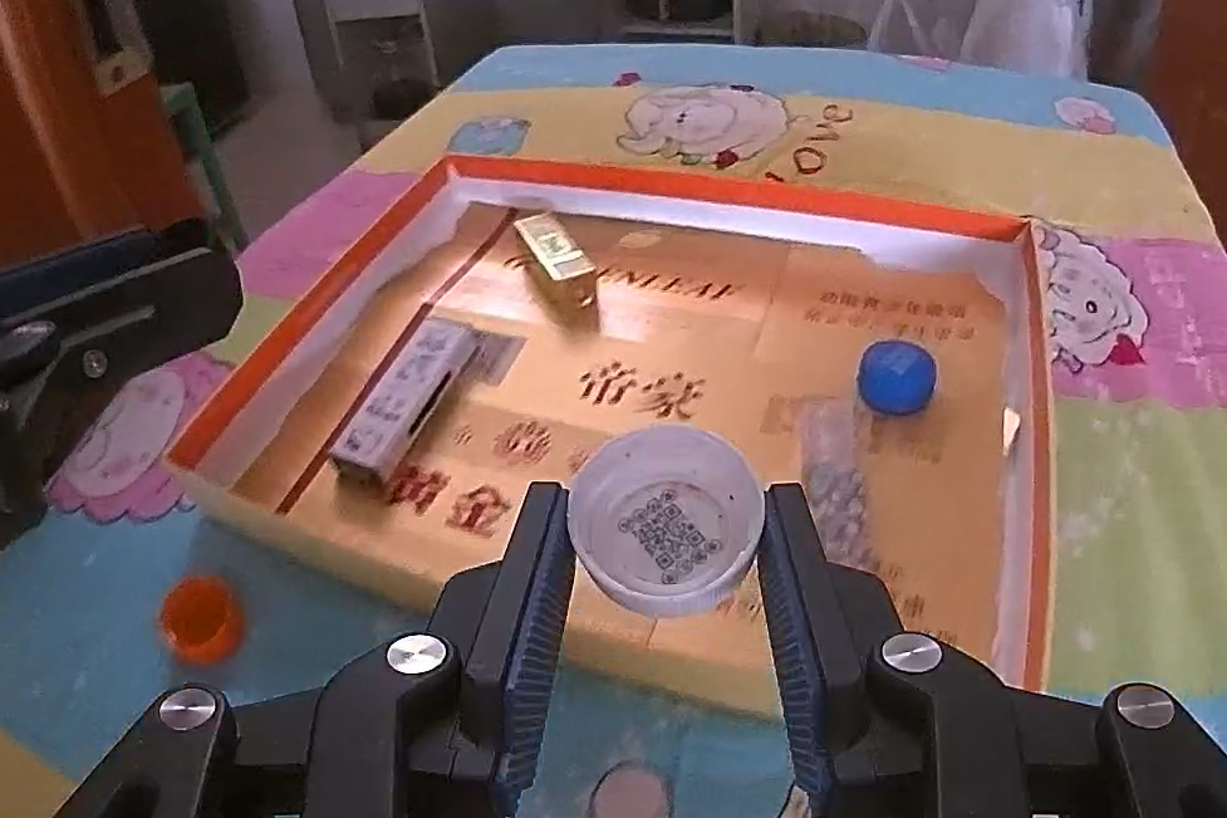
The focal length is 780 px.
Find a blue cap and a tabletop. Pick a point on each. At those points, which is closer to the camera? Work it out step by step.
Blue cap: pixel (896, 378), depth ≈ 27.5 cm
Tabletop: pixel (1188, 527), depth ≈ 22.7 cm
Comparison: 22.7 < 27.5
Closer: tabletop
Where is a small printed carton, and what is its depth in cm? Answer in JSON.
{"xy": [406, 407], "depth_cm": 28.1}
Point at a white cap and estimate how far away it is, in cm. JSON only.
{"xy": [663, 535], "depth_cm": 11.9}
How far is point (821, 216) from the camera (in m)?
0.351
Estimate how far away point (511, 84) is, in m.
0.565
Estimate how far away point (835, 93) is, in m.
0.510
